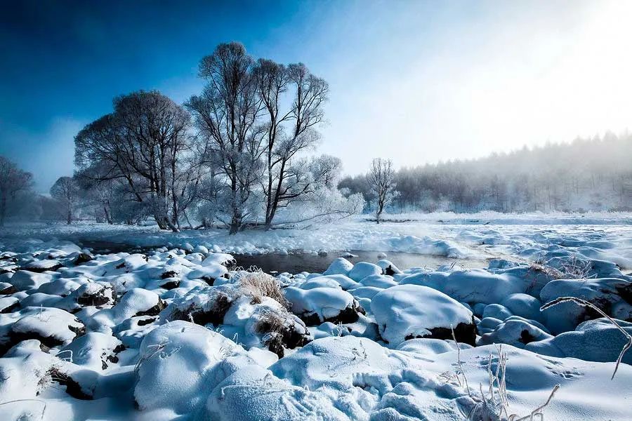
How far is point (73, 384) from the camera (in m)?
2.023
